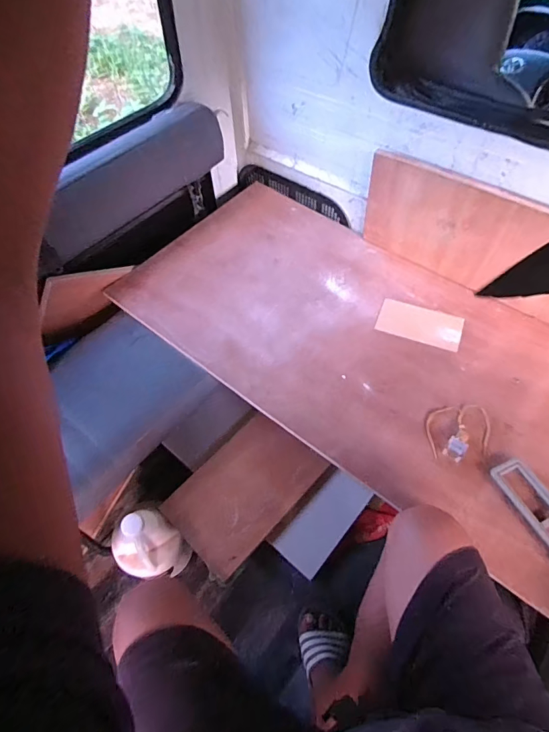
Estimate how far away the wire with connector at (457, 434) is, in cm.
77.7
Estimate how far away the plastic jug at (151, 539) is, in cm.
83.8
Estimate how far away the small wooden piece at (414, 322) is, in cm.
92.3
